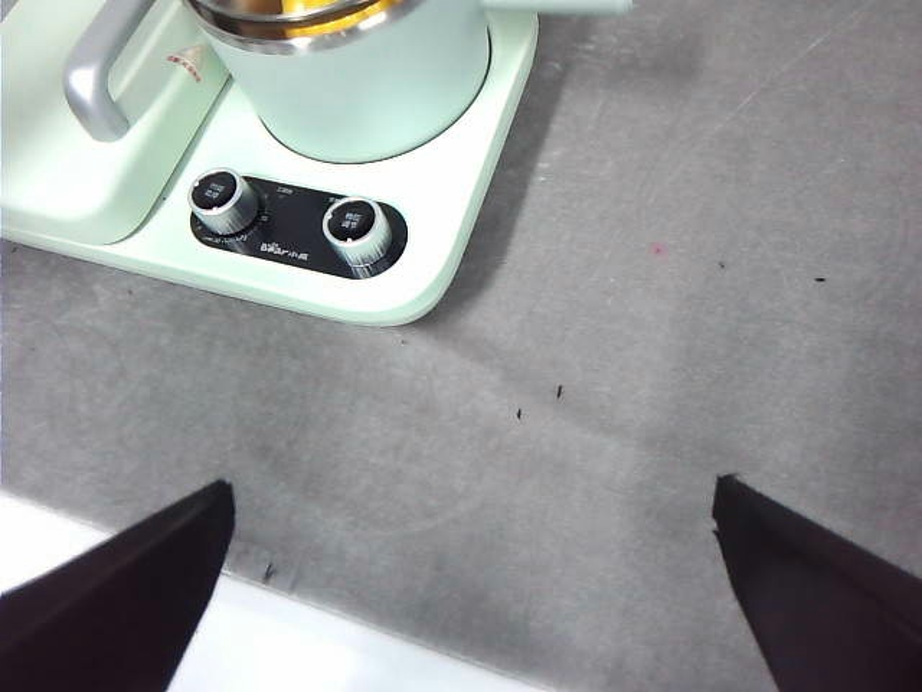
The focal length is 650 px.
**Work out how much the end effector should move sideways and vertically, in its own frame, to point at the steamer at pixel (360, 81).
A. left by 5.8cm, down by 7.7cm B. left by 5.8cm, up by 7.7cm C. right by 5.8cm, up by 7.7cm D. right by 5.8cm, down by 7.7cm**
B

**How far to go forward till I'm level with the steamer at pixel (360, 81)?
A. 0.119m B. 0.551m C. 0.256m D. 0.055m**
C

